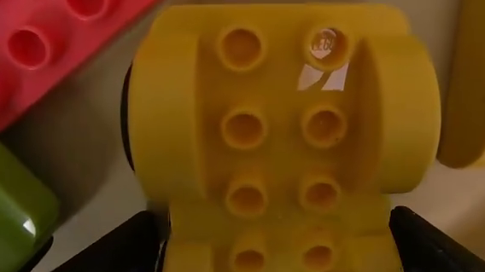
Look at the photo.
range to the green block at pixel (13, 214) from gripper tips - 6.2cm
range to the studded yellow block at pixel (282, 121) from gripper tips - 4.4cm
